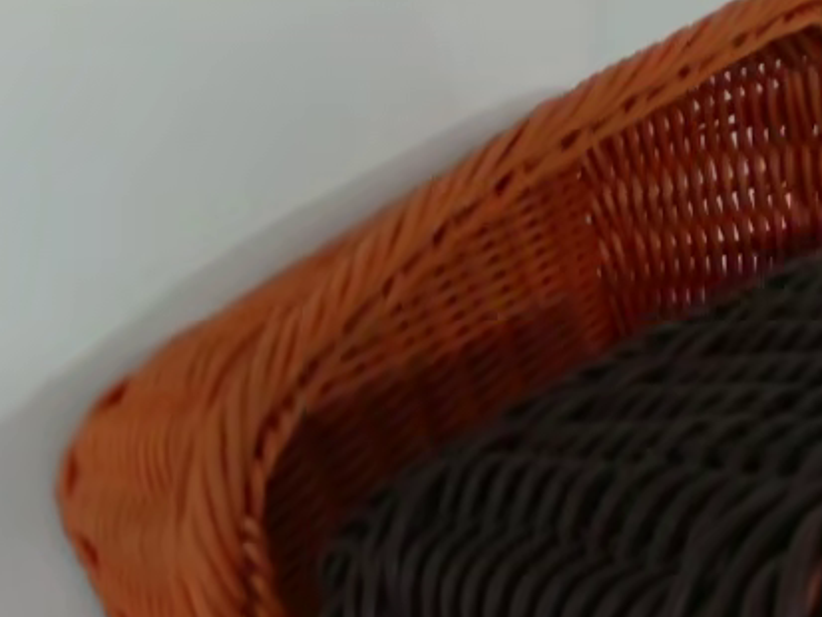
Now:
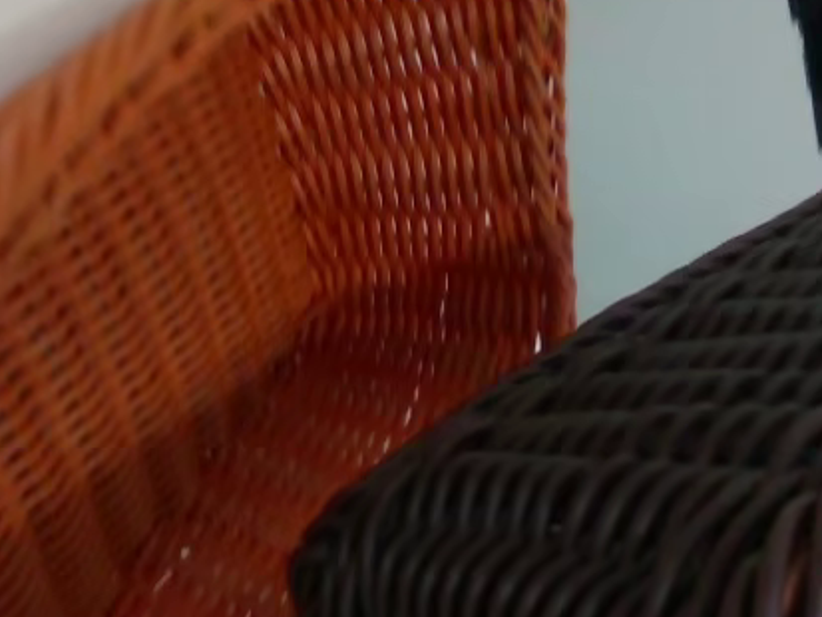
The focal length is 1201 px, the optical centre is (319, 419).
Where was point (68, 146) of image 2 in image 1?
[406, 257]
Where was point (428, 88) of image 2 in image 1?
[744, 224]
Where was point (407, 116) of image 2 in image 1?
[722, 248]
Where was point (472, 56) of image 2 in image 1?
[787, 199]
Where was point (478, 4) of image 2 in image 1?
[795, 155]
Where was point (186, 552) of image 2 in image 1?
hidden
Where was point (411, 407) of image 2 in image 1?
hidden
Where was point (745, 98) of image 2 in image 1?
out of view
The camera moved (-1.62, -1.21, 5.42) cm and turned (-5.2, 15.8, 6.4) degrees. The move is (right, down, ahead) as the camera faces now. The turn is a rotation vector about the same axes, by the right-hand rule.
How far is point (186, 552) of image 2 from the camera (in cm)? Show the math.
Same point in image 1: hidden, so can't triangulate
Depth ≈ 35.2 cm
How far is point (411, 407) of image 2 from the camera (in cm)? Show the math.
Same point in image 1: hidden, so can't triangulate
Depth ≈ 39.9 cm
